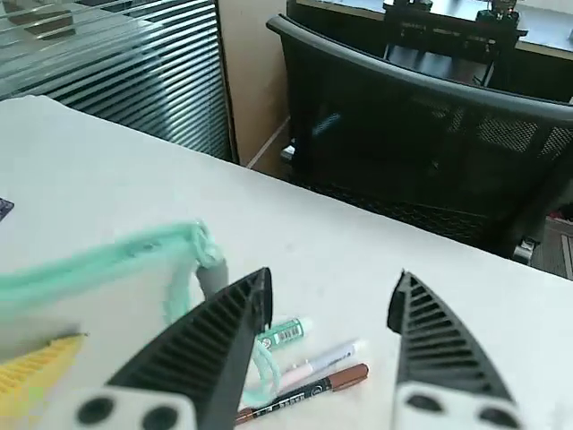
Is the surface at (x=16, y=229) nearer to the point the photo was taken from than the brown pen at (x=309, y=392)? no
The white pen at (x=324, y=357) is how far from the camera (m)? Measured from the camera, the white pen at (x=324, y=357) is 0.390 m away.
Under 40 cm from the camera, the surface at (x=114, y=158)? no
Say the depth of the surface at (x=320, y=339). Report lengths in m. The range from the camera to the surface at (x=320, y=339) is 0.408 m.
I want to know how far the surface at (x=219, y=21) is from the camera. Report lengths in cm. In camera coordinates, the surface at (x=219, y=21) has a depth of 98.2 cm.
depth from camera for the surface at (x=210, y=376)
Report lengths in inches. From the viewpoint of this photo, the surface at (x=210, y=376) is 3.4 in away.
